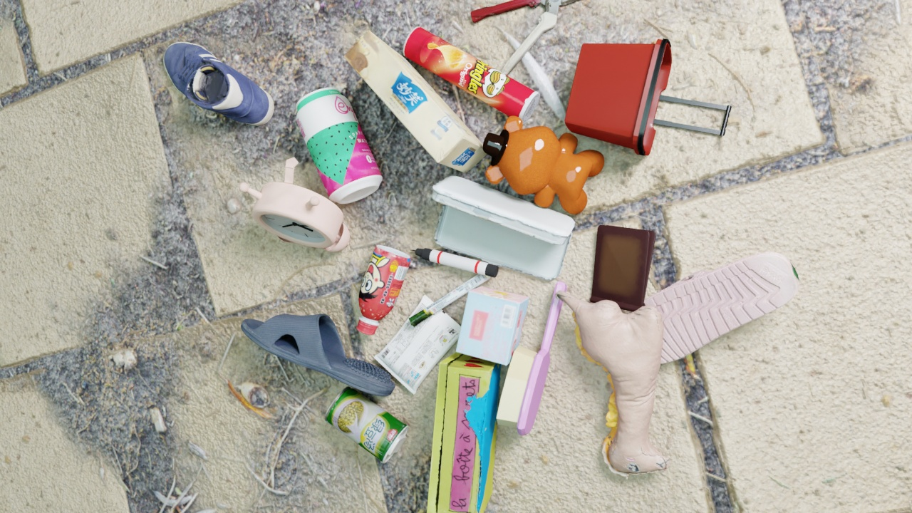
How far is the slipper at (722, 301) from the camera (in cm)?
89.6
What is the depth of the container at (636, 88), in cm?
88.4
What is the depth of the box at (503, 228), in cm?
94.8
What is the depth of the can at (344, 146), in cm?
101.7
